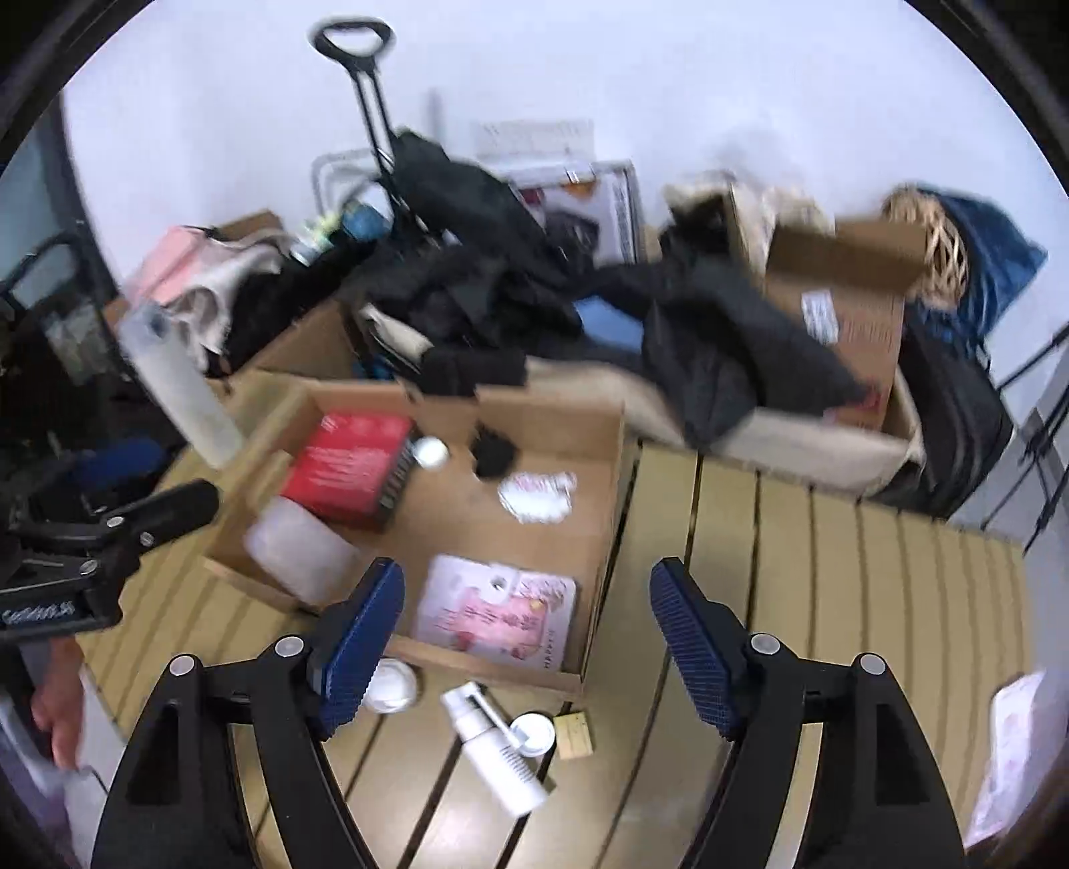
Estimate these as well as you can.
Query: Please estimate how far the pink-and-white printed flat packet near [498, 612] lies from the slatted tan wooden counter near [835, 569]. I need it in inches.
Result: Around 11.0 in, point to point.
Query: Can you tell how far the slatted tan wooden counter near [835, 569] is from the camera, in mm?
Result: Close to 266 mm.
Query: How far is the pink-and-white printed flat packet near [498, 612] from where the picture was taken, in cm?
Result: Roughly 26.0 cm from the viewpoint.
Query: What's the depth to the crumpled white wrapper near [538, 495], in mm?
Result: 340 mm, roughly.
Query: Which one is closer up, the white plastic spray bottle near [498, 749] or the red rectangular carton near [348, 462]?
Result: Looks like the white plastic spray bottle.
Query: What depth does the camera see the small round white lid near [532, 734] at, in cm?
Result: Approximately 21.5 cm.
